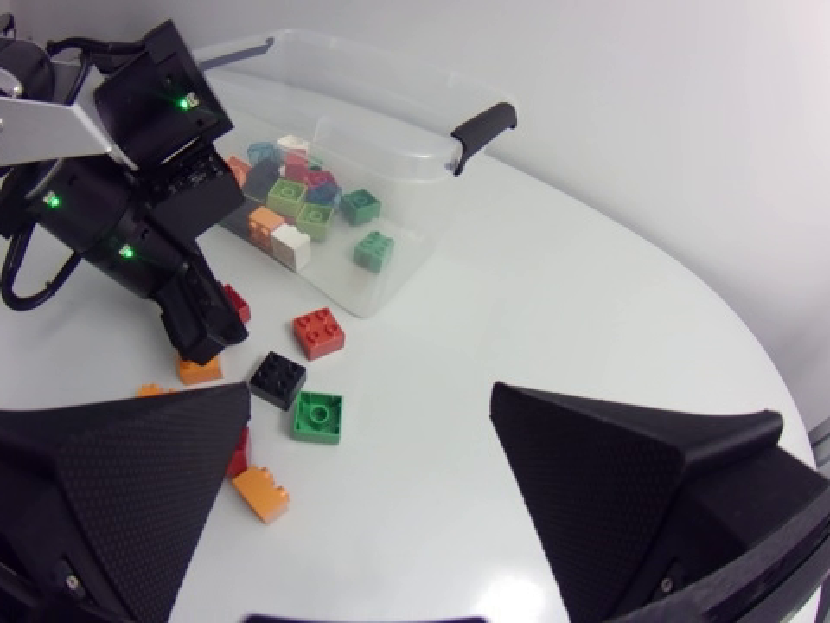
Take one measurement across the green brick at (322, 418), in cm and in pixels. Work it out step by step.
True size ~ 3.4 cm
Edges: (294, 415), (341, 420)
Size in pixels = sqrt((341 - 294)**2 + (420 - 415)**2) = 47 px
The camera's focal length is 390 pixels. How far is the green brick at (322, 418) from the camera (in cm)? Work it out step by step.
Depth = focal length * true size / size in pixels = 390 * 3.4 / 47 = 28.2 cm
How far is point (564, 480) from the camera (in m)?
0.066
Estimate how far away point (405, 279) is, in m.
0.371
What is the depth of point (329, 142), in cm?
21.1
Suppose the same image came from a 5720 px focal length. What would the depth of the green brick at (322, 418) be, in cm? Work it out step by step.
Depth = focal length * true size / size in pixels = 5720 * 3.4 / 47 = 413.8 cm
